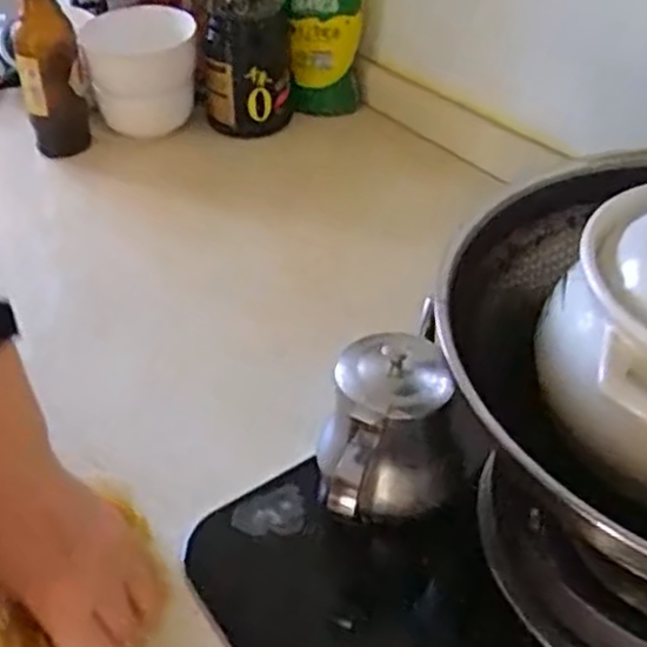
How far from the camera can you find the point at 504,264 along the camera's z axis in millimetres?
561

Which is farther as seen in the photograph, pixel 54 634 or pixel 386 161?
pixel 386 161

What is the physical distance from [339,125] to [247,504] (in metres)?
0.56

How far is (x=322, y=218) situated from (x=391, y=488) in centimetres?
40.8

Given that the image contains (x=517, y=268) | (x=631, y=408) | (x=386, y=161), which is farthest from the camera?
(x=386, y=161)

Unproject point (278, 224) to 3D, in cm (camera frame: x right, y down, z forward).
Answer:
(-4.9, -10.8, 85.6)

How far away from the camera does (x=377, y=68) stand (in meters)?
0.99

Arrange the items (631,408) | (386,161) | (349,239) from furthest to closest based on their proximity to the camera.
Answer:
(386,161) → (349,239) → (631,408)

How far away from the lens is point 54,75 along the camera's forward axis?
0.86 m

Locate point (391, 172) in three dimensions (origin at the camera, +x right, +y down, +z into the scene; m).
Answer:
(0.076, -0.170, 0.894)

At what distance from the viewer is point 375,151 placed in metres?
0.93

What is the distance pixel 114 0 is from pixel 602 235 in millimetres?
758

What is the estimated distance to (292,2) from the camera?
0.91 metres

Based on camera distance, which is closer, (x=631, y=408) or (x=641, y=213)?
(x=631, y=408)

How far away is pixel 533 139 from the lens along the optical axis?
0.82 metres

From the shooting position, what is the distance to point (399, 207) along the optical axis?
851mm

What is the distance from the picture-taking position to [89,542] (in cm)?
43.9

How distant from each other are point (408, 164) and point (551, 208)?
36.3 centimetres

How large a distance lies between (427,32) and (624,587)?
106.7cm

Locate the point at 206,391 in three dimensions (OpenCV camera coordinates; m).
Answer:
(-0.098, 0.056, 0.674)

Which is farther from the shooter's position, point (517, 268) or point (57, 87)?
point (57, 87)

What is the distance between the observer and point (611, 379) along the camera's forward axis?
417 millimetres

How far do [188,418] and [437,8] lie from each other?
0.91m
